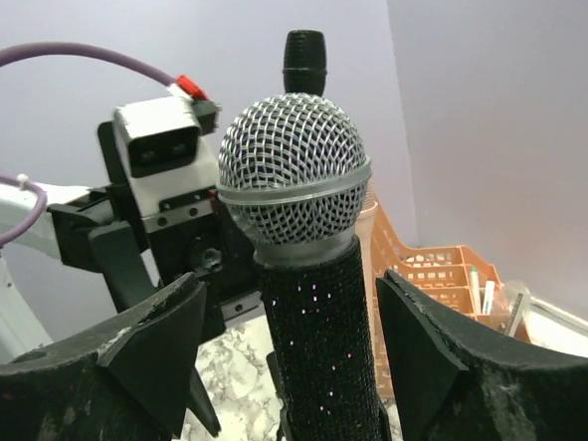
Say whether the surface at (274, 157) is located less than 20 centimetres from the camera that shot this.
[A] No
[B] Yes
B

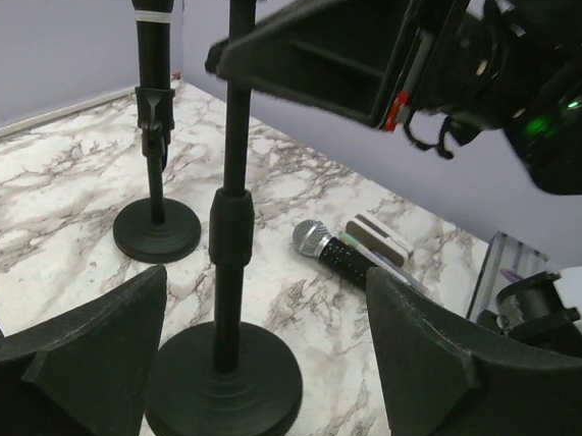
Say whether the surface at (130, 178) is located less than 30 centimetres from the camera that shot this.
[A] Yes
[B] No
B

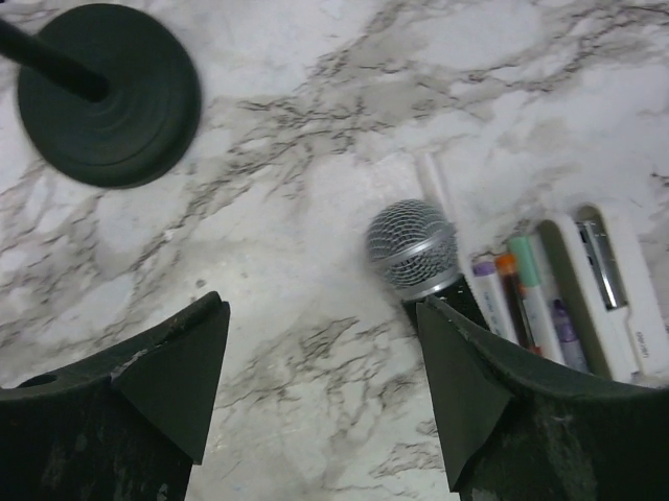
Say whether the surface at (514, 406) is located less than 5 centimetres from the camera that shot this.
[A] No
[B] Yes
A

